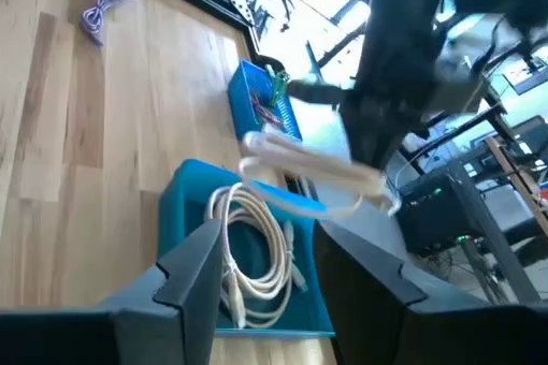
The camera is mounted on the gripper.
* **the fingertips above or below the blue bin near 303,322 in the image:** above
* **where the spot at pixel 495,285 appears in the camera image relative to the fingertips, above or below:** below
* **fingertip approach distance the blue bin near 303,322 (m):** 0.27
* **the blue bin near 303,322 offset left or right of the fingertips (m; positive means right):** 0.08
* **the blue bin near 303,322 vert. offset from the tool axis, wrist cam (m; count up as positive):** -0.30
